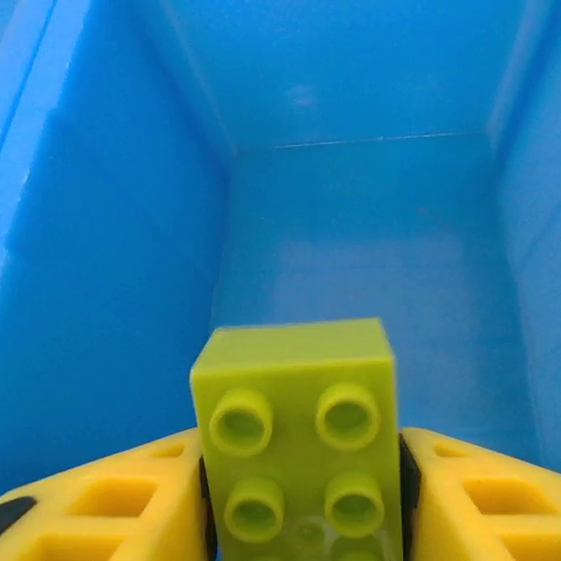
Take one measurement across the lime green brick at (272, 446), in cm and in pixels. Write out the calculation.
Physical span ~ 3.0 cm
Opposite edges: (203, 450), (398, 439)
Span in the image = sqrt((398 - 203)**2 + (450 - 439)**2) = 195 px
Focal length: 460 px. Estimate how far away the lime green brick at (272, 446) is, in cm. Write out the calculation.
Distance from the camera = focal length * physical span / span in the image = 460 * 3.0 / 195 = 7.1 cm
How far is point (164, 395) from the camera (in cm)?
15.1
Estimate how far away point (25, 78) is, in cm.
11.2
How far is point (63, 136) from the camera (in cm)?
10.9
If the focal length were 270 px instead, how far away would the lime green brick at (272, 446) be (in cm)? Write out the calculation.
Distance from the camera = focal length * physical span / span in the image = 270 * 3.0 / 195 = 4.2 cm
